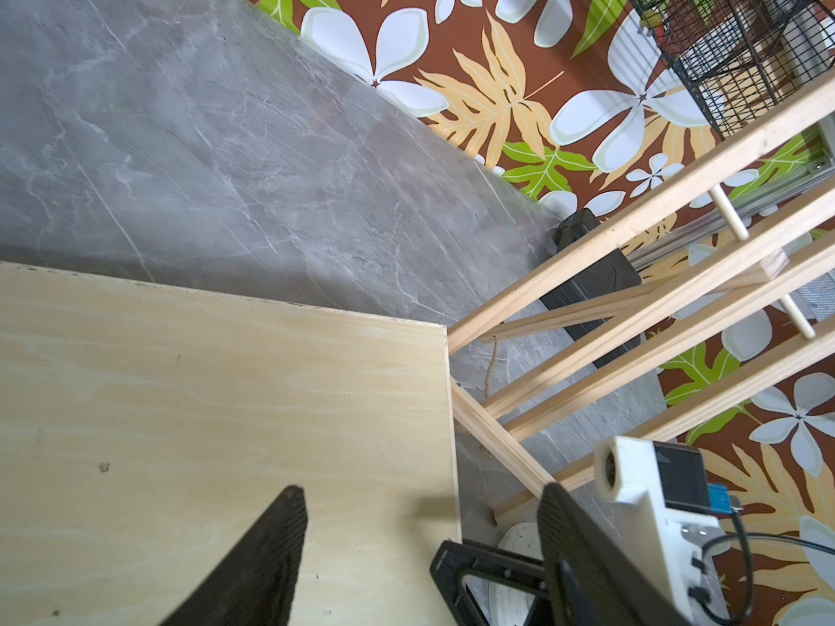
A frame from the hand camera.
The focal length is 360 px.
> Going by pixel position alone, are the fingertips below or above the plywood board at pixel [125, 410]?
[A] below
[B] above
A
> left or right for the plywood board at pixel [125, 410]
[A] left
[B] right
A
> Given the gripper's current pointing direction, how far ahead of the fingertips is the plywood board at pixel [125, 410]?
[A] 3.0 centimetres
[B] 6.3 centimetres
B
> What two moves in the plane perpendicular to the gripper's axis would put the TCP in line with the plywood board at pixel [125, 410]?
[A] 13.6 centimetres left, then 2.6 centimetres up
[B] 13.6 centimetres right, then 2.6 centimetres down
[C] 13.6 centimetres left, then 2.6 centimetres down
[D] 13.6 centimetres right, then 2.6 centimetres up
C
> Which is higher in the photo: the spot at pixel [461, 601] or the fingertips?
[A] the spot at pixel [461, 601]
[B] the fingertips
B
